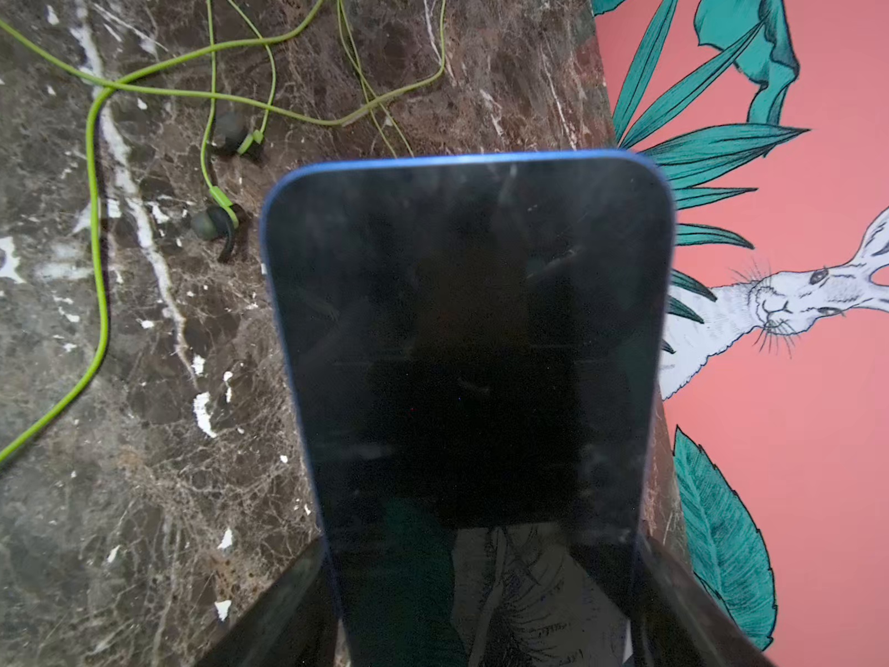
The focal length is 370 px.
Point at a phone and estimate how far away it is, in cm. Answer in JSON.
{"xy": [467, 281], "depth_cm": 6.4}
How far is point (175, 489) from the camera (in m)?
0.17
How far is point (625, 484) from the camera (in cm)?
7.8
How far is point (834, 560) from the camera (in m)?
0.37
